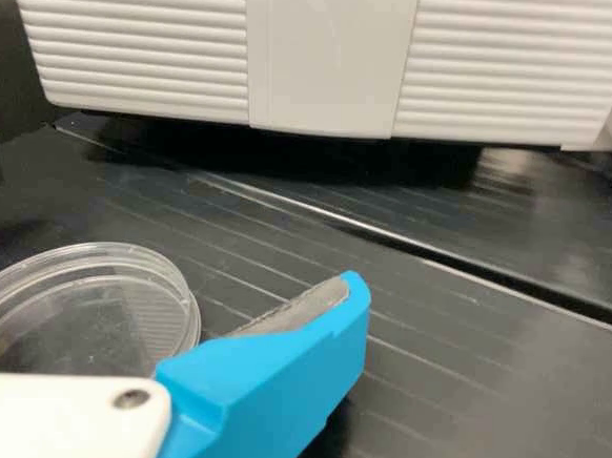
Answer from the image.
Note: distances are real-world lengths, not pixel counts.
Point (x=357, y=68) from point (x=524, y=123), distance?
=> Somewhere around 10 cm.
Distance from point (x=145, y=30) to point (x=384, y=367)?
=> It comes to 21 cm.
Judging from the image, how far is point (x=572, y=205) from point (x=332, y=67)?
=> Around 18 cm.
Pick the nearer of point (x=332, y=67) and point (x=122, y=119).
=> That would be point (x=332, y=67).
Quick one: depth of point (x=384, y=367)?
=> Its depth is about 20 cm.
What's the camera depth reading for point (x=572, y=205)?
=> Roughly 30 cm.
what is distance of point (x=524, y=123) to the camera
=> Roughly 26 cm from the viewpoint.
